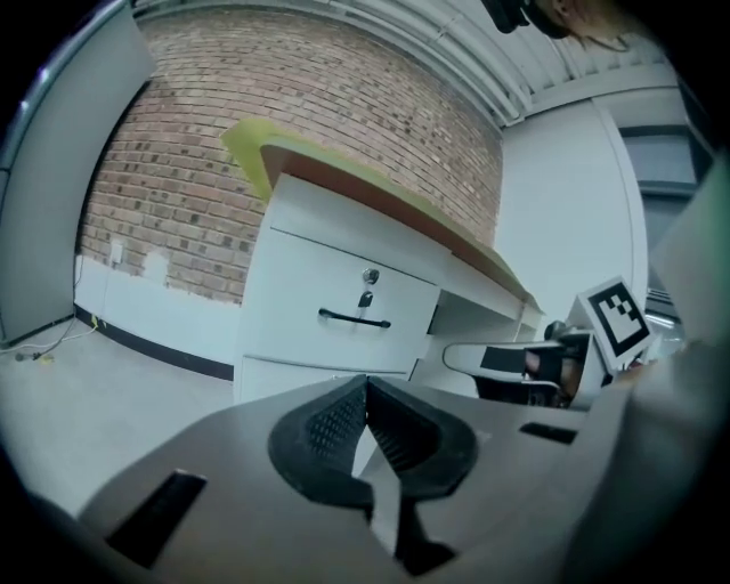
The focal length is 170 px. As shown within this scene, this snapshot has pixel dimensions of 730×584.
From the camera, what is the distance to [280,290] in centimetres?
21.3

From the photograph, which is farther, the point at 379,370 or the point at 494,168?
the point at 494,168

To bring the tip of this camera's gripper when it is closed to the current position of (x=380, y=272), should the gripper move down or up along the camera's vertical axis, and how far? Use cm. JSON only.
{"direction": "up", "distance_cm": 8.3}

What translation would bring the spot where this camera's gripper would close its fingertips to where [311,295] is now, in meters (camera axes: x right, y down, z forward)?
(-0.078, -0.047, 0.120)

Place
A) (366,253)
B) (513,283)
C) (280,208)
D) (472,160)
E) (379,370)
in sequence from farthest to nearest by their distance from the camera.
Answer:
(472,160) > (513,283) > (379,370) > (366,253) > (280,208)

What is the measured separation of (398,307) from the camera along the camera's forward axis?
282mm

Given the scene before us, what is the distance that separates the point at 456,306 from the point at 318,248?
0.81 meters

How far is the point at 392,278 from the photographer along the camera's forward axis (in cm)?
27.1

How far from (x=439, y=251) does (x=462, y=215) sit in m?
1.02

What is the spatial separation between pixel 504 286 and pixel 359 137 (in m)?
0.93

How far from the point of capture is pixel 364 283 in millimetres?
254

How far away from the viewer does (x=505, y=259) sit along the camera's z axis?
112.6 cm

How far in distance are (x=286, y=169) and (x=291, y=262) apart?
4.86 inches

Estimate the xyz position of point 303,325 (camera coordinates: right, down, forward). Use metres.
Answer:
(-0.083, 0.048, 0.231)

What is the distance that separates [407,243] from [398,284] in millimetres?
71

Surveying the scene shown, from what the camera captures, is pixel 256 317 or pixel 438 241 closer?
pixel 256 317

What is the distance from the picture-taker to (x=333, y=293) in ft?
0.79

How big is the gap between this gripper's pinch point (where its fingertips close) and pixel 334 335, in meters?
0.15

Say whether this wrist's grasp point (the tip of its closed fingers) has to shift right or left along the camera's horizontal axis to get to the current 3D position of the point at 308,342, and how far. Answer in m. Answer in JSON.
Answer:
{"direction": "left", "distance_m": 0.087}

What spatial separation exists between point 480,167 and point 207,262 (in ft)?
6.24

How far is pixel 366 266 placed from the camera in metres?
0.25

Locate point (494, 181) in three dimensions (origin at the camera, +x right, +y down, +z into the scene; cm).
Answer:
(114.9, -96.3, 115.3)

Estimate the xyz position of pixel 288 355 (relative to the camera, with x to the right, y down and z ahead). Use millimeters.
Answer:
(-108, 92, 228)

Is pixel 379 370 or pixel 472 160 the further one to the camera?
pixel 472 160

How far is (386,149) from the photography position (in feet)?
2.53

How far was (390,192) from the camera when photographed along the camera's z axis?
0.19 meters

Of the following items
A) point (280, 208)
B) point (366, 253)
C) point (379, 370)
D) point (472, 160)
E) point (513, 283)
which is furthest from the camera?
point (472, 160)
